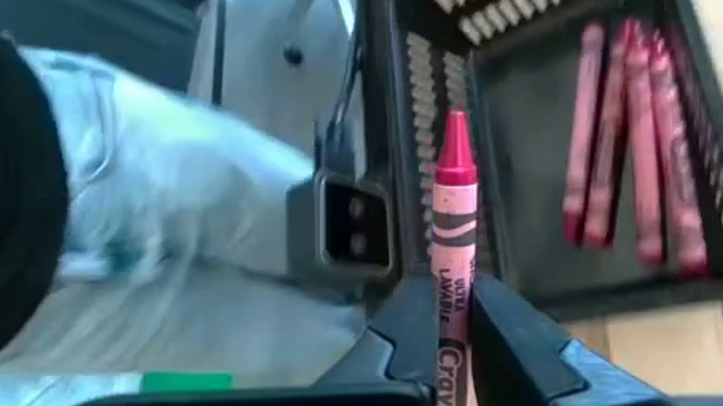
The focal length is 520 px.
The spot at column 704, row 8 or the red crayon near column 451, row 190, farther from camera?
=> I think the spot at column 704, row 8.
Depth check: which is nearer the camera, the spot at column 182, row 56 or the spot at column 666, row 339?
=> It looks like the spot at column 666, row 339 is nearer.
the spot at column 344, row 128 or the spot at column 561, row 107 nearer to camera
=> The spot at column 561, row 107 is nearer.
